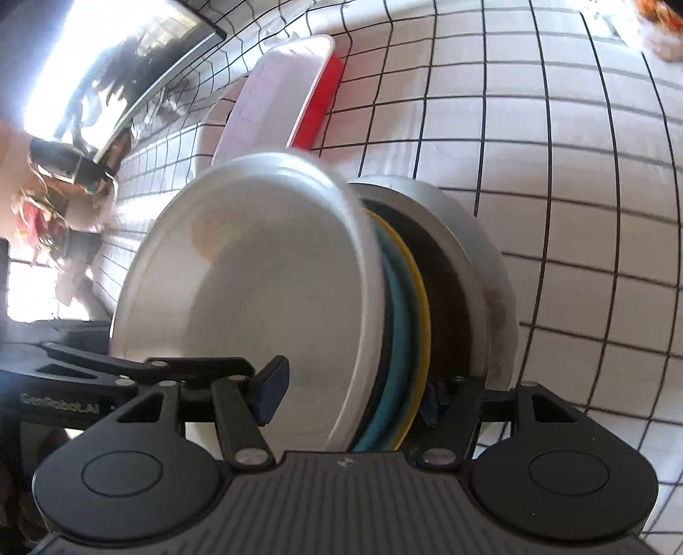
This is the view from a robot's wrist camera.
depth of the spot at (196, 370)
No need to be exact. Tell me briefly. Answer: Approximately 12 centimeters.
What's the camera's distance to the spot at (173, 147)? No need to be exact. Tell me briefly. Answer: About 37 centimeters from the camera.
The spot at (281, 17) is how far from the camera? No need to be exact. Tell me briefly. Answer: About 27 centimeters from the camera.
